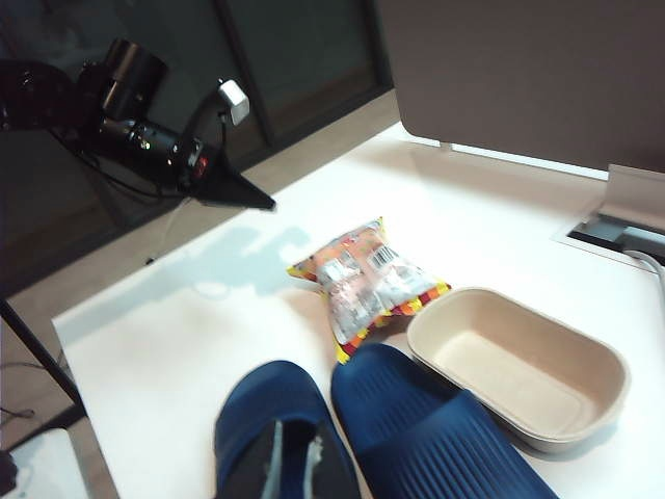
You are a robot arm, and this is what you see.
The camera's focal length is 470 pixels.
Prompt: Sideways move to line up with the box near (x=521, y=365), please. Answer in centimeters.
Response: 17.8 cm right

